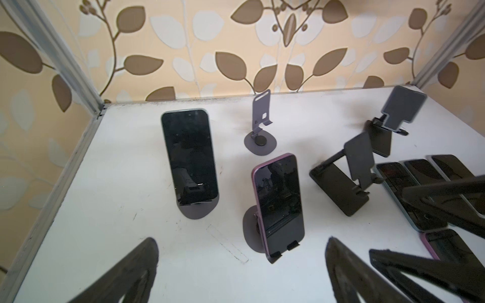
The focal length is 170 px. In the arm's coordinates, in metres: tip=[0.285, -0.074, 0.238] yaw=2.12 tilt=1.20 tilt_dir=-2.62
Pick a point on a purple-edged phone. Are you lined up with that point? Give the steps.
Purple-edged phone: at (275, 175)
Spot straight below the gripper: (231, 290)
Offset right in the picture ≈ 0.053 m
Offset up in the picture ≈ 0.106 m
Picture right, in the arm's axes = (cos(yaw), sin(yaw)) = (cos(2.12), sin(2.12)) = (-0.522, 0.853)
Picture up, in the arm's axes = (-sin(yaw), cos(yaw)) = (-0.853, -0.522)
Move = offset right × picture right + offset up × picture up = 0.053 × (-0.522, 0.853) + 0.106 × (-0.853, -0.522) = (-0.118, -0.010) m
New position = tip + move = (0.285, -0.074) + (-0.118, -0.010) = (0.167, -0.084) m
Distance to move = √((-0.118)² + (-0.010)²) = 0.118 m
Lined up (within 0.02 m)? 0.118 ≥ 0.02, so no
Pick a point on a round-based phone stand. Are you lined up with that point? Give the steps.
Round-based phone stand: at (250, 219)
Spot straight below the gripper: (231, 290)
Offset right in the picture ≈ 0.032 m
Offset up in the picture ≈ 0.102 m
Picture right, in the arm's axes = (cos(yaw), sin(yaw)) = (cos(2.12), sin(2.12)) = (-0.522, 0.853)
Picture up, in the arm's axes = (-sin(yaw), cos(yaw)) = (-0.853, -0.522)
Move = offset right × picture right + offset up × picture up = 0.032 × (-0.522, 0.853) + 0.102 × (-0.853, -0.522) = (-0.104, -0.026) m
New position = tip + move = (0.285, -0.074) + (-0.104, -0.026) = (0.181, -0.100) m
Distance to move = √((-0.104)² + (-0.026)²) = 0.107 m
Lined up (within 0.02 m)? 0.107 ≥ 0.02, so no
